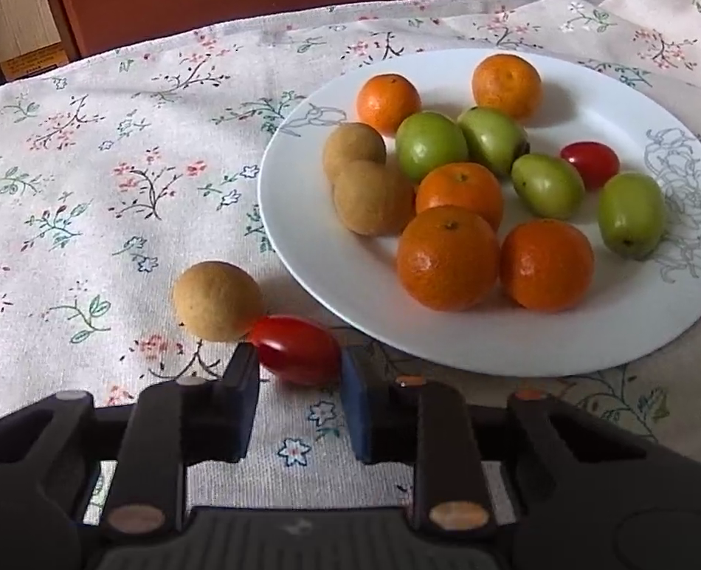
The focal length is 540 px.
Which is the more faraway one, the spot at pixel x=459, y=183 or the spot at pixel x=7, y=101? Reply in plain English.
Looks like the spot at pixel x=7, y=101.

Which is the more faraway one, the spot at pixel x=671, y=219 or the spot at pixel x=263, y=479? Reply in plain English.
Looks like the spot at pixel x=671, y=219.

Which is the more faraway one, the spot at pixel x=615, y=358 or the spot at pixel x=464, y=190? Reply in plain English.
Looks like the spot at pixel x=464, y=190.

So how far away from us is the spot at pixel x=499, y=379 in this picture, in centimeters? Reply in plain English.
That's 16.4 cm.

